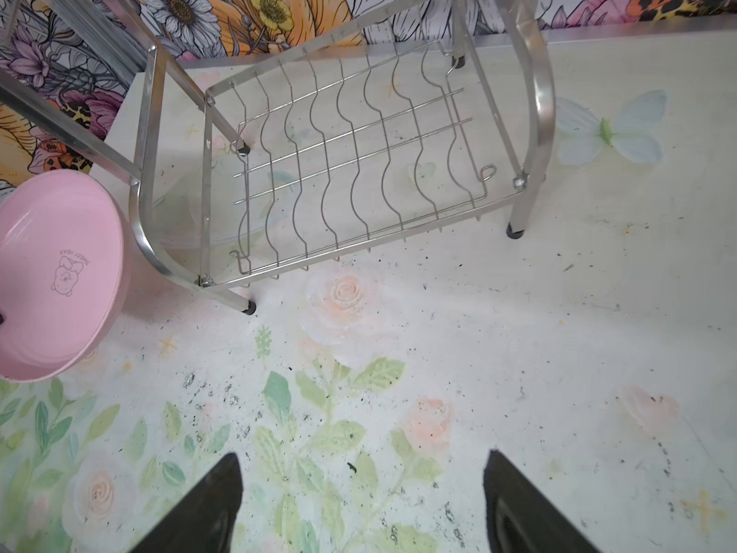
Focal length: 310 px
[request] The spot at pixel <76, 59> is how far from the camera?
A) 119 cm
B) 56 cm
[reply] B
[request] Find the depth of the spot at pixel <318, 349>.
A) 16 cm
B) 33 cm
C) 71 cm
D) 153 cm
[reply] B
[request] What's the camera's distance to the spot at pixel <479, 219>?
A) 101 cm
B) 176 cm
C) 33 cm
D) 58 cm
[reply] C
